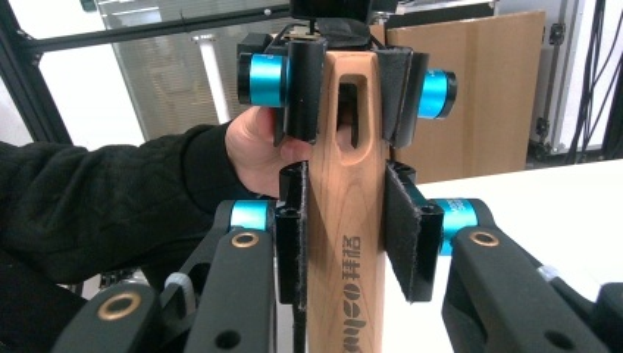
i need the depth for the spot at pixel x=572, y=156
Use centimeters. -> About 116.2 cm.
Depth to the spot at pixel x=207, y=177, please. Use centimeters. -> Approximately 29.8 cm.
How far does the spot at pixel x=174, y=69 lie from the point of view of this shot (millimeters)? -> It's roughly 1959 mm from the lens.
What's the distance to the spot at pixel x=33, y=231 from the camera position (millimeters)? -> 314 mm from the camera.
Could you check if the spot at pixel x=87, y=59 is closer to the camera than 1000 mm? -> no
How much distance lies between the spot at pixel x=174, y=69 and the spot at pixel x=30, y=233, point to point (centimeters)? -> 187.9 cm
